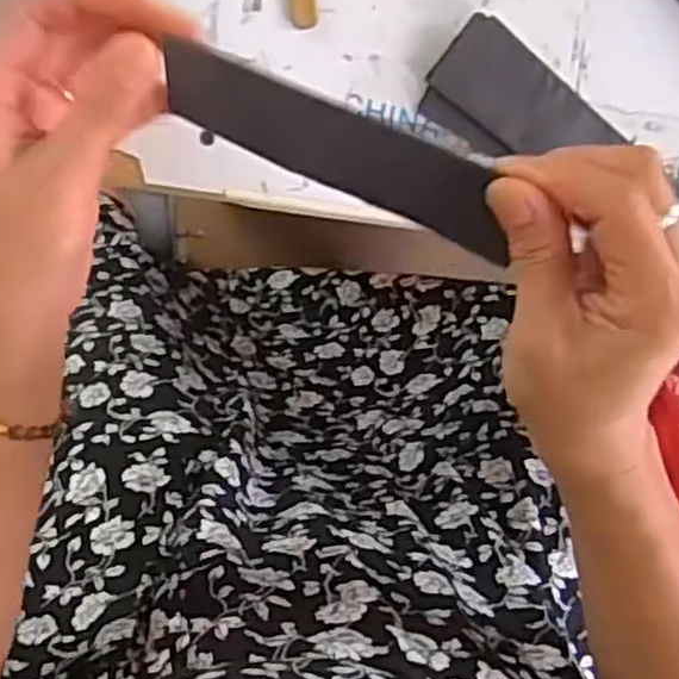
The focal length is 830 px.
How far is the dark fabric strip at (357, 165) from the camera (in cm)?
31.7
